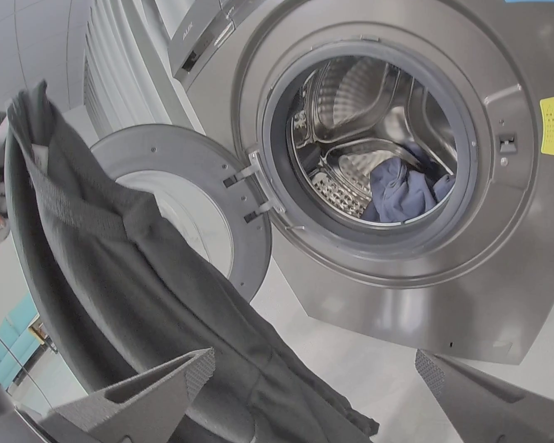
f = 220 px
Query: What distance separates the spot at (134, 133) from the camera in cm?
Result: 33.7cm.
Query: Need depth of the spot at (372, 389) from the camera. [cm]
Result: 37.0cm from the camera.
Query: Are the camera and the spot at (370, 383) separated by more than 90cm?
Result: Nope
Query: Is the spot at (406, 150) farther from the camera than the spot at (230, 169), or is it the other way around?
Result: That's the spot at (406, 150).
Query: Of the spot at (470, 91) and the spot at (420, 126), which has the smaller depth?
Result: The spot at (470, 91).
